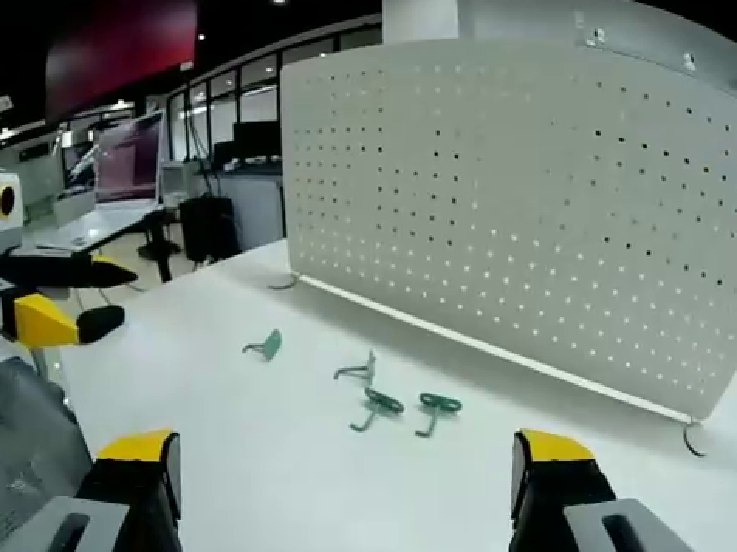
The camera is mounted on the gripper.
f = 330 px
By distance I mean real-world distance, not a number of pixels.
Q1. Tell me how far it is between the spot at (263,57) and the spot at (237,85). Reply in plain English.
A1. Best guess: 0.65 m.

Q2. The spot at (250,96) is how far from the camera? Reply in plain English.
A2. About 4.31 m from the camera.

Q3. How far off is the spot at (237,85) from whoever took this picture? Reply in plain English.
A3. Roughly 4.26 m from the viewpoint.

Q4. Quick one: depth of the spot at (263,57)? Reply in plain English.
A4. 3.95 m from the camera.

